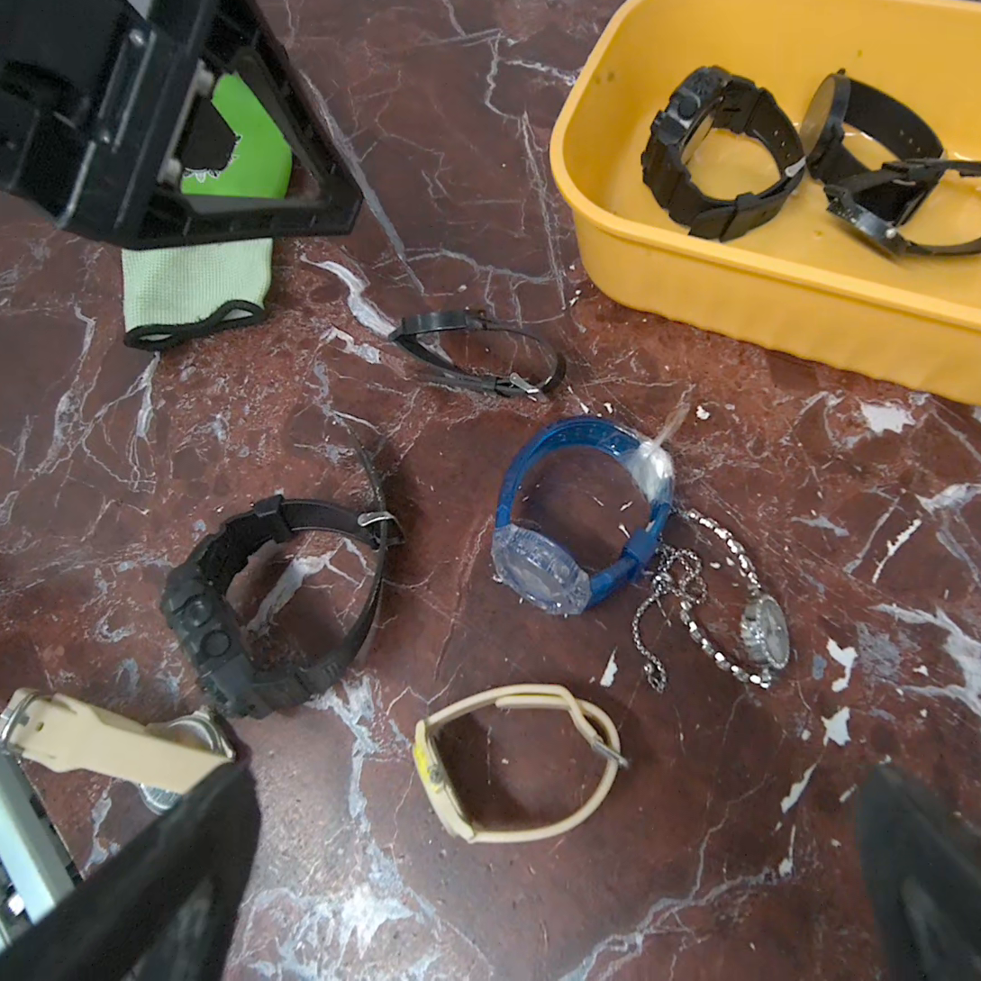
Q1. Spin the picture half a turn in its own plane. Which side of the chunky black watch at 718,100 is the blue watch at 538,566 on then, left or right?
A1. right

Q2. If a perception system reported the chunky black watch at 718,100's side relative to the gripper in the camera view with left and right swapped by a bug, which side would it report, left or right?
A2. left

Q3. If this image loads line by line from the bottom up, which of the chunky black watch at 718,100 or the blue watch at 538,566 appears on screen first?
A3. the blue watch

